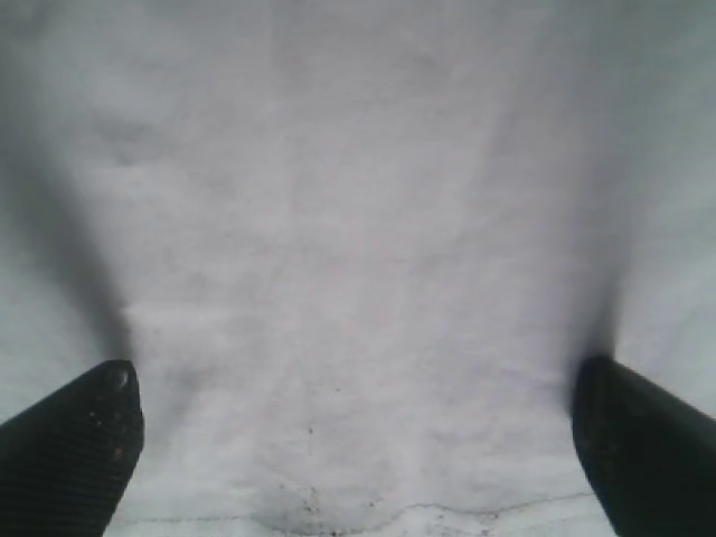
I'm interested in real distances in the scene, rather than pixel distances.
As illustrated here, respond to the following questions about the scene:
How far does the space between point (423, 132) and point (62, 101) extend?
6.9 centimetres

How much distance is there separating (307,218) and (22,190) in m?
0.059

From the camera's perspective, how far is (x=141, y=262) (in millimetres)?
120

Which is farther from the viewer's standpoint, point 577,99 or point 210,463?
point 210,463

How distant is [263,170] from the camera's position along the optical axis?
0.358 ft

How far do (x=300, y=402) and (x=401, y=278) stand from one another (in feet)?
0.139

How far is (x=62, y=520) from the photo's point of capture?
9.0 cm

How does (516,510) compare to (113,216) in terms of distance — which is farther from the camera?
(516,510)

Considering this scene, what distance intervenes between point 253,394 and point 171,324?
2.6 centimetres

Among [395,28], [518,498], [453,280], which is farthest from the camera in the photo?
[518,498]

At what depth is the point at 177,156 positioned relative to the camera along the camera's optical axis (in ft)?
0.357

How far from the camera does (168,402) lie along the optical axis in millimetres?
137

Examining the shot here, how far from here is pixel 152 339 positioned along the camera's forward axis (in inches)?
5.08

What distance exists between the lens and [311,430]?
0.455 feet

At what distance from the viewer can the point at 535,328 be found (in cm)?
12.1

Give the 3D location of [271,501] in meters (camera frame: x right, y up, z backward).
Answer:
(-0.023, -0.069, -0.150)

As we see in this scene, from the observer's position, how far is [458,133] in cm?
10.3

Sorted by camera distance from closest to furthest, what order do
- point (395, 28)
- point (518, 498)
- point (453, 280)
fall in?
point (395, 28), point (453, 280), point (518, 498)

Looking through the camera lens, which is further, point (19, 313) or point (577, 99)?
point (19, 313)

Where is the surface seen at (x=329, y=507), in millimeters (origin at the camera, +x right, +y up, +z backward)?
(-7, -70, -150)

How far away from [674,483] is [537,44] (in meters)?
0.075

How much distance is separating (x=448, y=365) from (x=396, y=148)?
53mm

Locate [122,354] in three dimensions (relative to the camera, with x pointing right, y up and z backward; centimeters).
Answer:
(-5.6, -2.5, -13.2)
